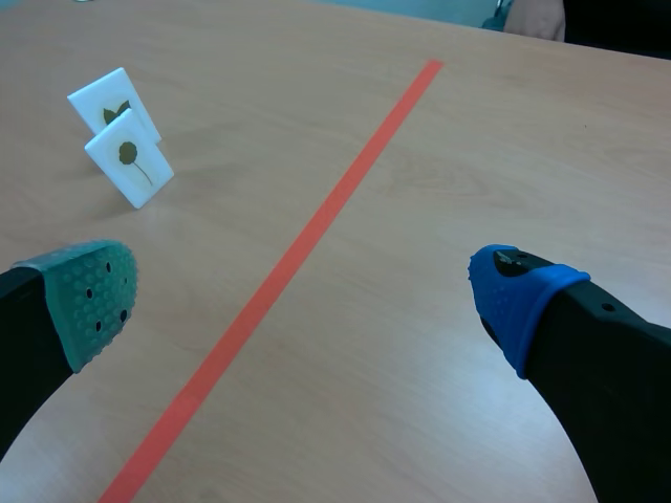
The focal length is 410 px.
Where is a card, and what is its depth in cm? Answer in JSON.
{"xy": [124, 151], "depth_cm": 38.9}
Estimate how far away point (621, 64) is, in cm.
49.8
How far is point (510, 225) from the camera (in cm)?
37.8
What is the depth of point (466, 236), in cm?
37.5
